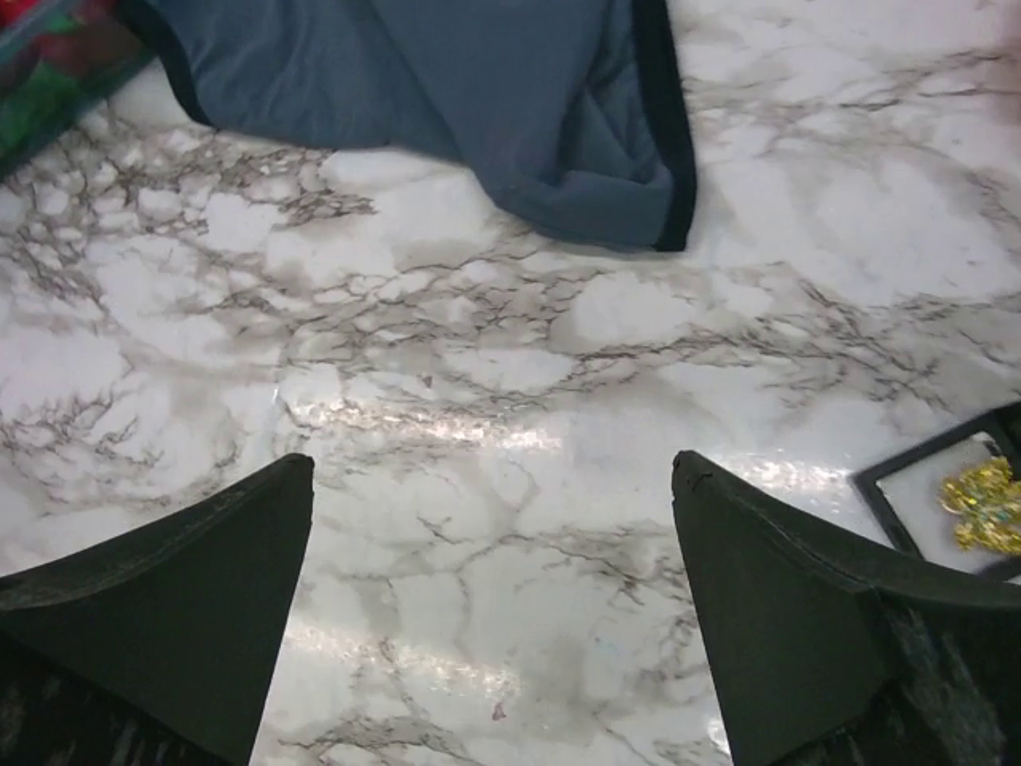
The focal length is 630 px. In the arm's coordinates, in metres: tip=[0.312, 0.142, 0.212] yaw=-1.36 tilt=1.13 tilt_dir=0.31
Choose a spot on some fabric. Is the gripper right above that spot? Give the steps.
Fabric: pixel (554, 96)
Going straight down, the gripper lands at: (580, 512)
Offset right in the picture ≈ 0.000 m
Offset up in the picture ≈ 0.218 m
Picture right, in the arm's axes = (cos(yaw), sin(yaw)) = (cos(-1.36), sin(-1.36)) = (0.209, -0.978)
Picture up, in the arm's axes = (-sin(yaw), cos(yaw)) = (0.978, 0.209)
Move = offset right × picture right + offset up × picture up = 0.000 × (0.209, -0.978) + 0.218 × (0.978, 0.209) = (0.213, 0.046) m
Target = tip + move = (0.312, 0.142) + (0.213, 0.046) = (0.525, 0.188) m
Distance to move = √(0.213² + 0.046²) = 0.218 m
Lined up (within 0.02 m)? 0.218 ≥ 0.02, so no
